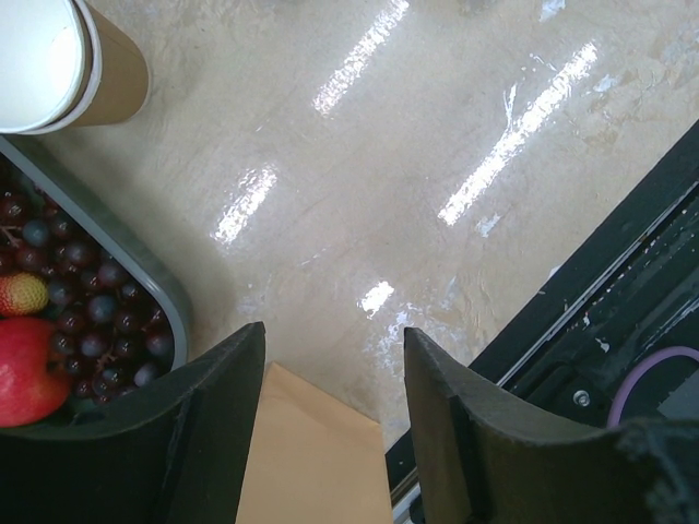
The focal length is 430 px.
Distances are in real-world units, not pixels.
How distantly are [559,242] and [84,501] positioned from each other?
0.35m

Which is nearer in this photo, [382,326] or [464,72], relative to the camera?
[464,72]

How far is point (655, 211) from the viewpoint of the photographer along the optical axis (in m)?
0.33

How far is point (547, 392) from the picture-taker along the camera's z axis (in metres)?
0.36

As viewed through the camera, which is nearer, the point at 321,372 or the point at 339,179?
the point at 339,179

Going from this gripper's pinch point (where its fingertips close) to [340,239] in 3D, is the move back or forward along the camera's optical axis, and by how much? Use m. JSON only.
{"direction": "forward", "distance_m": 0.186}

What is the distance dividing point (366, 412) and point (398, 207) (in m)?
0.18

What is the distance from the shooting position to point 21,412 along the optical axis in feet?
0.96

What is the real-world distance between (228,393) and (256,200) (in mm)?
241

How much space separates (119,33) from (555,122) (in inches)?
11.85

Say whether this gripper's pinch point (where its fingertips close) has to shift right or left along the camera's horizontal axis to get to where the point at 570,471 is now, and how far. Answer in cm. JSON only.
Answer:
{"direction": "right", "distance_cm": 3.1}

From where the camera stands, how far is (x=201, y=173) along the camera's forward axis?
12.62 inches

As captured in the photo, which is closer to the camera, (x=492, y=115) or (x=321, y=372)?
(x=492, y=115)

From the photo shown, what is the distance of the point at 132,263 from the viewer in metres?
0.27

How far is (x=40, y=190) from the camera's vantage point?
30.0 cm

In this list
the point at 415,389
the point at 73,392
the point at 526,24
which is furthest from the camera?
the point at 73,392

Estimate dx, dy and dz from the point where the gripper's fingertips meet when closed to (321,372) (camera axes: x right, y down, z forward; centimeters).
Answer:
(-2.1, 6.7, 21.3)

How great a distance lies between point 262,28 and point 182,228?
15.8 centimetres

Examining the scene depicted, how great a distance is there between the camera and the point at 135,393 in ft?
0.28

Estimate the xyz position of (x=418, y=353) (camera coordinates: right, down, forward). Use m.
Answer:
(0.017, 0.024, 0.117)

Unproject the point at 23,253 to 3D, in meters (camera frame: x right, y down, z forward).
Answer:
(-0.235, -0.008, 0.297)

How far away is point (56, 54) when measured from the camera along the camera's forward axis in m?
0.20

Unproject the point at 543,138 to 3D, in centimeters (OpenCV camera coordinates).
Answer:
(14.0, -9.5, 31.6)

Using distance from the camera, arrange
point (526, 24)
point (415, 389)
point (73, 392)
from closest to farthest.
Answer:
point (415, 389) < point (526, 24) < point (73, 392)

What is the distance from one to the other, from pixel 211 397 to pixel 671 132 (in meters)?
0.37

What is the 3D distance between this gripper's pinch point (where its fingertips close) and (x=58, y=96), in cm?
18.9

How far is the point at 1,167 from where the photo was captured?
301 millimetres
